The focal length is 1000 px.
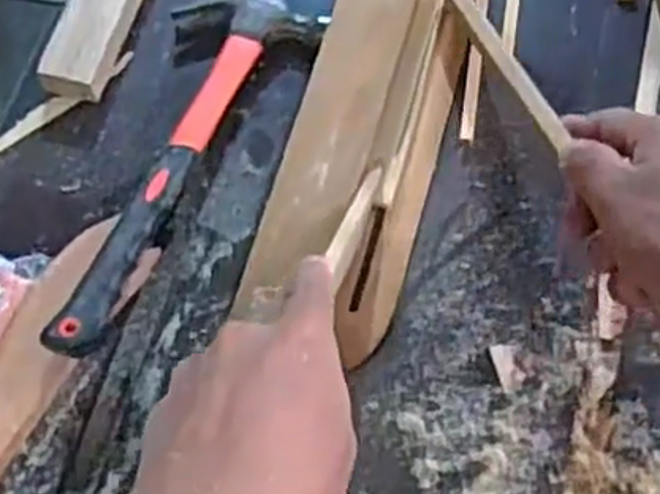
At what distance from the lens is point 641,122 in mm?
491

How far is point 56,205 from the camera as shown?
62.3 cm

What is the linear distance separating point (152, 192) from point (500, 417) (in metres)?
0.24

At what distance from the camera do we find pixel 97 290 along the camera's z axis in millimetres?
562

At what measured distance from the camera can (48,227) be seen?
2.028ft

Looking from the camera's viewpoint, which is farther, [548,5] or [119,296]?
[548,5]

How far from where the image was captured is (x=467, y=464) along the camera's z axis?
1.817ft

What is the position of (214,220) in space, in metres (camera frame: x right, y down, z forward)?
(-0.070, -0.016, 0.613)

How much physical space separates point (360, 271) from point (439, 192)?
7.2cm

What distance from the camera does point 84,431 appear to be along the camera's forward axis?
571mm

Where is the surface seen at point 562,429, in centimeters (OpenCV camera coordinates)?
(13.0, 10.2, 56.1)

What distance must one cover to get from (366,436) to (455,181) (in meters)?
0.17

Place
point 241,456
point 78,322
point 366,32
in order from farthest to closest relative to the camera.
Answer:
point 366,32 → point 78,322 → point 241,456

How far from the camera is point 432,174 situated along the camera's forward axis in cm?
62.4

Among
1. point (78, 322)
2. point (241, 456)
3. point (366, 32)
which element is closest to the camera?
point (241, 456)

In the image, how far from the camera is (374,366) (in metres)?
0.58

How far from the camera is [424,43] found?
25.76 inches

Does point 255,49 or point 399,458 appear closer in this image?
point 399,458

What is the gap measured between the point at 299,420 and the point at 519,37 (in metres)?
0.37

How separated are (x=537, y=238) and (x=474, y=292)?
52 millimetres

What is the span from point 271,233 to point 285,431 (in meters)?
0.20

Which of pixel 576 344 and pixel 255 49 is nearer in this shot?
pixel 576 344

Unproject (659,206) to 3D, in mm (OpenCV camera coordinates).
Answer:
(145, -18, 436)
